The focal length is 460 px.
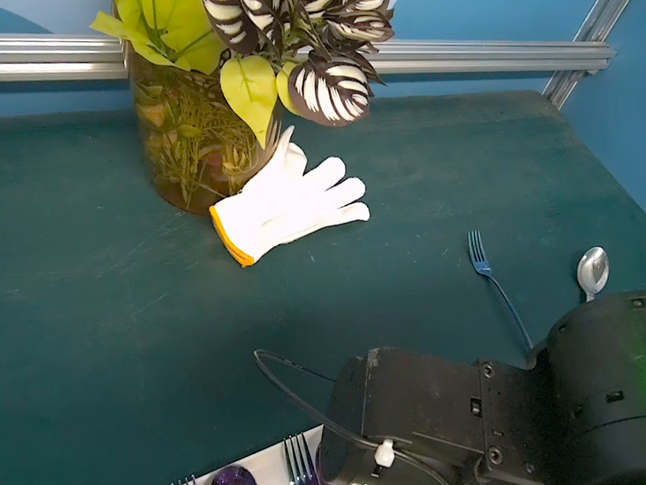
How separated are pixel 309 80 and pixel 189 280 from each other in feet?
0.710

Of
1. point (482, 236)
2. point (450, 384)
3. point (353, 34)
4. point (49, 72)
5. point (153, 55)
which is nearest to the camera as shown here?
point (450, 384)

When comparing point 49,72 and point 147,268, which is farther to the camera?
point 49,72

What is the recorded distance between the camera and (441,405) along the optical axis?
0.604 feet

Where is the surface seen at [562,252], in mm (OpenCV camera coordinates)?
(324, 16, 606)

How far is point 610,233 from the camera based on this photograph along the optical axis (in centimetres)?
65.1

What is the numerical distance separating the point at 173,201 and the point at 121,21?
16.7cm

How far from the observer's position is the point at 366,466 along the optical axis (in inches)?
7.29

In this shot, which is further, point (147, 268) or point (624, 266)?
point (624, 266)

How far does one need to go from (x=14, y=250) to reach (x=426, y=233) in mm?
435

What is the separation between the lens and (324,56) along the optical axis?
357 mm

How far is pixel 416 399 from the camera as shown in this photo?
18.5cm

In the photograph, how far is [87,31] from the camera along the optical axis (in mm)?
547

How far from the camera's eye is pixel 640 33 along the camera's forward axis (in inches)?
30.48

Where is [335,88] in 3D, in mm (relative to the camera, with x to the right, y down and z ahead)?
(11, -104, 366)

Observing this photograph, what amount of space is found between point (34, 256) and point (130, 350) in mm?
129

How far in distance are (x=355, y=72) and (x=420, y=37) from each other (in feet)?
1.322

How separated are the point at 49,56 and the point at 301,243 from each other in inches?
12.11

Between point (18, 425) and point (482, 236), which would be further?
point (482, 236)

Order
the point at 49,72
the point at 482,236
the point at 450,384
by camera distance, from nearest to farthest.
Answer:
1. the point at 450,384
2. the point at 49,72
3. the point at 482,236

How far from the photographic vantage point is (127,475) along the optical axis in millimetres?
348

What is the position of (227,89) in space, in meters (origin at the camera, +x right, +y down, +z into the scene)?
(-0.071, -0.105, 0.375)

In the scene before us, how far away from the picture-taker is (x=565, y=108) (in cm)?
89.1
